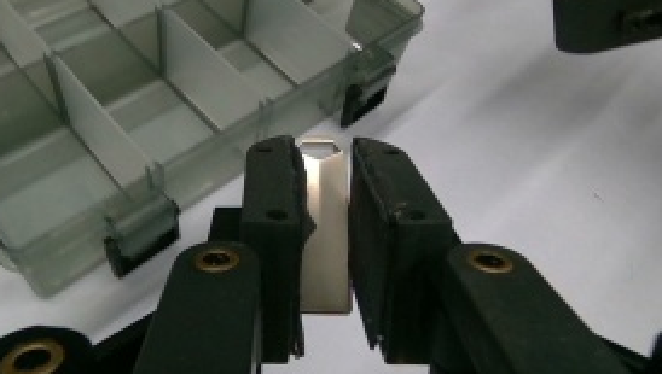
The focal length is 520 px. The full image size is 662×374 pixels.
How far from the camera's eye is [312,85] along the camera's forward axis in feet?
0.657

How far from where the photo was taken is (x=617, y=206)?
257mm

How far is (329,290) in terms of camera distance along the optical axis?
97 mm

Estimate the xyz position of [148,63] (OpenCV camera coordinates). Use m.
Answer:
(-0.079, -0.053, 0.220)

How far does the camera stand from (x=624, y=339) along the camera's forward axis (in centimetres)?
21.8

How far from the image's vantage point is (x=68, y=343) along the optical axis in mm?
58

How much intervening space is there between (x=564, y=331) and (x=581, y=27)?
15.2 centimetres

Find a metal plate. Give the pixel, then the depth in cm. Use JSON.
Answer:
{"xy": [327, 225], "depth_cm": 10.0}

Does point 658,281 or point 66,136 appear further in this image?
point 658,281

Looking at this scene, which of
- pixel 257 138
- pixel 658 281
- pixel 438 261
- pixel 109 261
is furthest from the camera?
pixel 658 281

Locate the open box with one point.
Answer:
(78,76)

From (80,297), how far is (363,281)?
0.127 metres

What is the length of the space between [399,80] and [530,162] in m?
0.075

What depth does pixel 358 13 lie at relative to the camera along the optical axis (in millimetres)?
262

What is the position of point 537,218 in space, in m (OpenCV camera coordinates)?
(0.091, 0.014, 0.242)

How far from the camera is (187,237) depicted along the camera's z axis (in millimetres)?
196

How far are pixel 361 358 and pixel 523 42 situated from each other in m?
0.217

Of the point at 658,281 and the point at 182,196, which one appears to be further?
the point at 658,281

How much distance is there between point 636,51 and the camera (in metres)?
0.334
